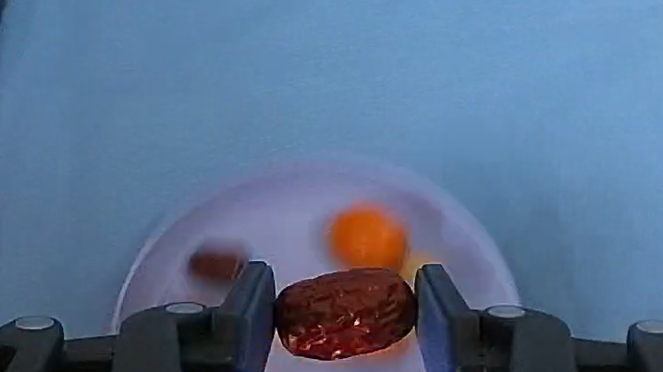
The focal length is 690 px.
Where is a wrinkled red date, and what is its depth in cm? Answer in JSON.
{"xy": [359, 311], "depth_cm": 13.1}
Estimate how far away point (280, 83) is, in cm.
42.9
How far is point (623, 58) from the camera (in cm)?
43.2
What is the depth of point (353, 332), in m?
0.13
